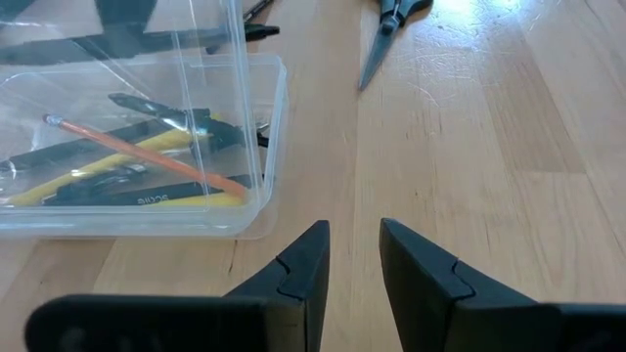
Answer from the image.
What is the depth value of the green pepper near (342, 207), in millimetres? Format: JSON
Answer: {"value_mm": null}
